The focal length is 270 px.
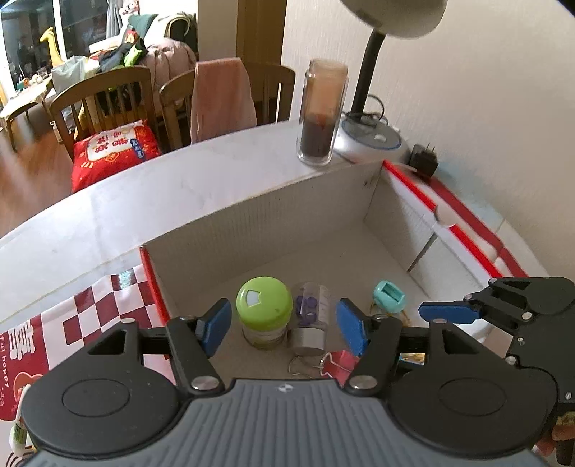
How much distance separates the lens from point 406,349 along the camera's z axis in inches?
3.40

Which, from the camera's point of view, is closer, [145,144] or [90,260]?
[90,260]

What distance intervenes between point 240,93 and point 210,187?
52.6 centimetres

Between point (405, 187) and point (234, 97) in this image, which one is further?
point (234, 97)

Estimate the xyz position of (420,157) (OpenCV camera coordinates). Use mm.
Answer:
(248, -150, 428)

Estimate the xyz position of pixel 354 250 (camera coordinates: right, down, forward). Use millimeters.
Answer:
(89, 13, 330)

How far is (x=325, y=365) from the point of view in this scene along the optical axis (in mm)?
235

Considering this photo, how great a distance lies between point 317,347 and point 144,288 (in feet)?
0.649

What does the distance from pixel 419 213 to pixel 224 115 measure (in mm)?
705

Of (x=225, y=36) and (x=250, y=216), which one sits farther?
(x=225, y=36)

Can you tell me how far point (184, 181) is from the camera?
1.282ft

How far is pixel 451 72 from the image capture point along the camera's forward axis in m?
0.417

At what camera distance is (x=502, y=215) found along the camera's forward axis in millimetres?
461

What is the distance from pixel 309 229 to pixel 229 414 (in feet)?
0.867

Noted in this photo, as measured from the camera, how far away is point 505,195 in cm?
43.8

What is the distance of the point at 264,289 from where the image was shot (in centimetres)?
20.3

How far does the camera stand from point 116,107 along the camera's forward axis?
3.924ft

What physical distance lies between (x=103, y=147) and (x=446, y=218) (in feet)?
3.261

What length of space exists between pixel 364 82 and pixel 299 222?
33.7 centimetres

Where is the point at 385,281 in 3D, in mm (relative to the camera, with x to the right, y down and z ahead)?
(106, 43, 263)

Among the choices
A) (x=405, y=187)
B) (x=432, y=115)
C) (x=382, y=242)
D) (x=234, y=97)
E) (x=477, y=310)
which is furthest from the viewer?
(x=234, y=97)

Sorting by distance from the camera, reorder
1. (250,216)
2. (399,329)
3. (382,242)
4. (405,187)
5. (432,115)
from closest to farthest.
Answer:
(399,329) < (250,216) < (405,187) < (382,242) < (432,115)

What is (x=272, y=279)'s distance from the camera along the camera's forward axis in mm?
212
